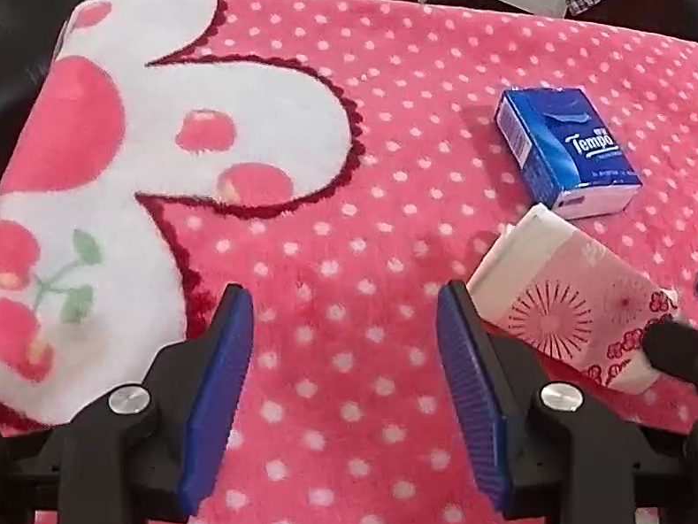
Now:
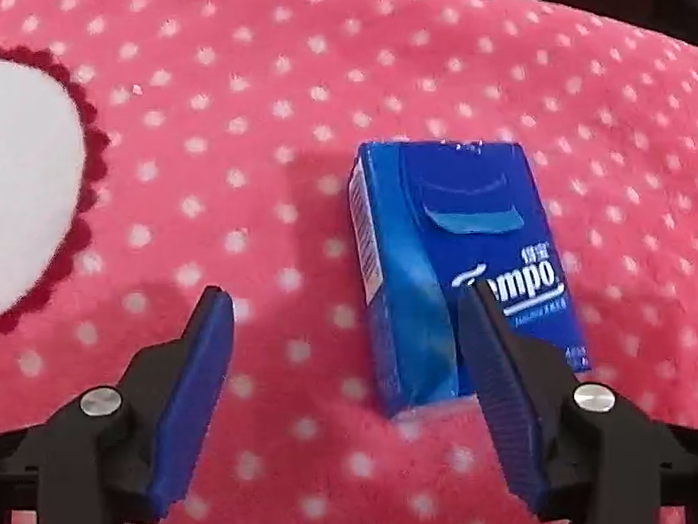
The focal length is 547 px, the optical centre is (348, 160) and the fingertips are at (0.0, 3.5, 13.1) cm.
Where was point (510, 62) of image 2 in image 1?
[565, 56]
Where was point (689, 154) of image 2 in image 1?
[683, 101]
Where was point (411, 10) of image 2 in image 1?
[504, 30]
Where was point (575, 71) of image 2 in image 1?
[604, 59]
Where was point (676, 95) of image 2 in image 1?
[670, 68]
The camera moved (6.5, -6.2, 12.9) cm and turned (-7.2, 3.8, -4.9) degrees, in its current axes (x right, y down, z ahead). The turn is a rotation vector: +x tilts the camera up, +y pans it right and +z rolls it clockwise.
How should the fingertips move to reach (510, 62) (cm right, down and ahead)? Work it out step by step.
Same point in image 1: (565, 56)
Lens distortion: too large to triangulate
Depth ≈ 21.7 cm
Right of the camera ≈ 6.7 cm
Down from the camera ≈ -4.1 cm
From the fingertips = (right, down, depth) - fingertips = (6.7, -4.1, 21.7) - (0.0, 3.5, 13.1) = (6.7, -7.6, 8.6) cm
Would the fingertips close on that exact spot? no
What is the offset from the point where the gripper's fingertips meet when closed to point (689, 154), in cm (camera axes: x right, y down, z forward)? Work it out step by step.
Same point in image 1: (683, 101)
Lens distortion: too large to triangulate
Depth ≈ 21.4 cm
Right of the camera ≈ 15.5 cm
Down from the camera ≈ -0.3 cm
From the fingertips = (right, down, depth) - fingertips = (15.5, -0.3, 21.4) - (0.0, 3.5, 13.1) = (15.5, -3.8, 8.3) cm
Would the fingertips close on that exact spot? no
